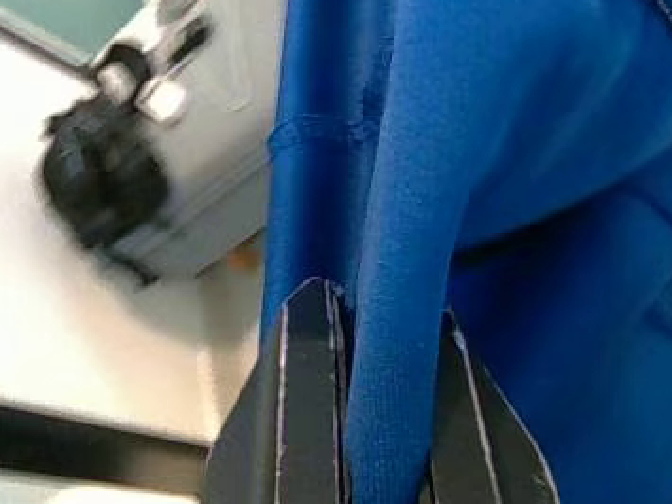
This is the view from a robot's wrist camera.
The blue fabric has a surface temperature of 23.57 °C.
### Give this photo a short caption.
Gripper holding blue fabric

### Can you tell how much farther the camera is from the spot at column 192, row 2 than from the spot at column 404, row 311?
approximately 1.137m

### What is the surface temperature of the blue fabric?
The blue fabric's surface temperature is 23.57 °C.

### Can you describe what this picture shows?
A dark two-fingered gripper is up close to blue fabric, with a fold of it between the fingers, while a blurry black object and a grey surface appear in the background.

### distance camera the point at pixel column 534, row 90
approximately 0.088m

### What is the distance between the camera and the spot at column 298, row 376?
approximately 0.082m

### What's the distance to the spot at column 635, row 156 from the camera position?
approximately 0.107m

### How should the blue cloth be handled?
Grip it firmly enough that it doesn't slip, and move it slowly so it doesn't snag or stretch.

